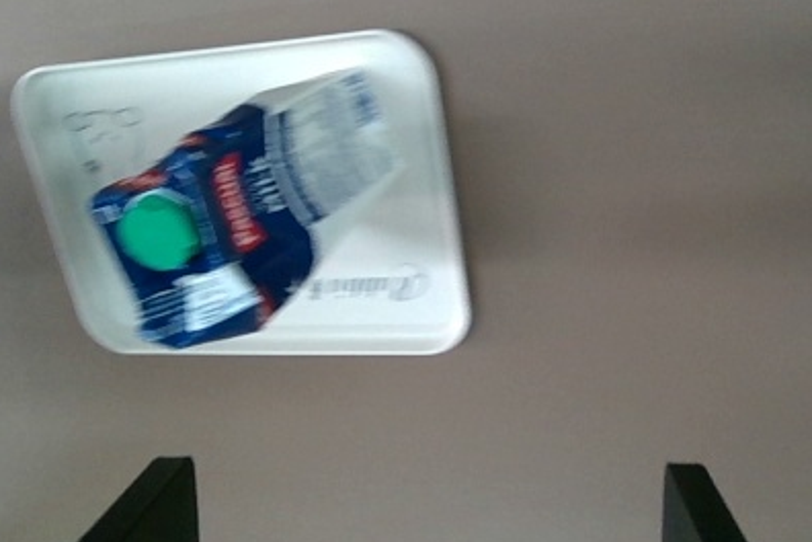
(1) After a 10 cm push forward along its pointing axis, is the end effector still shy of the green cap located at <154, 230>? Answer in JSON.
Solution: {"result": true}
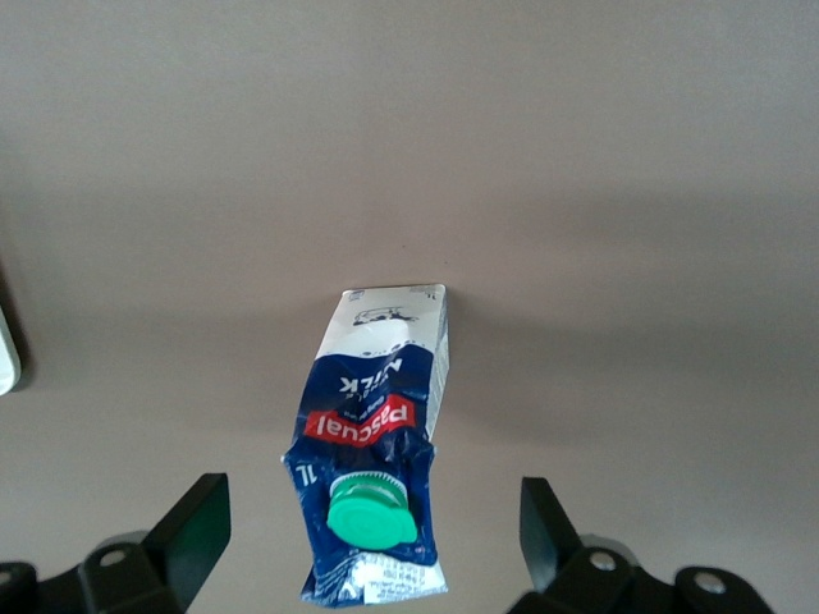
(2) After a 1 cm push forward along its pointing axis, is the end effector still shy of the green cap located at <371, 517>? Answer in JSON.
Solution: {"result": true}
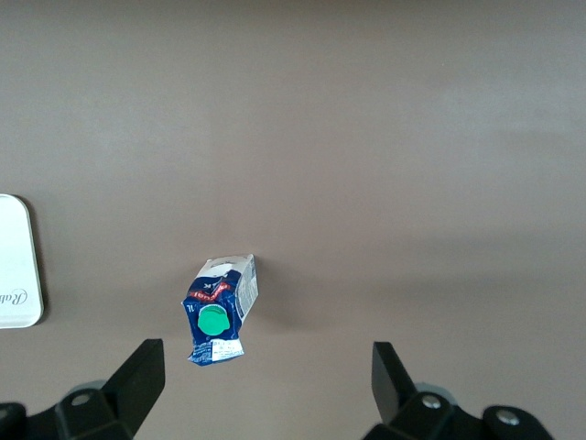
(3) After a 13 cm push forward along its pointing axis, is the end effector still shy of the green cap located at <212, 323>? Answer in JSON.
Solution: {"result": true}
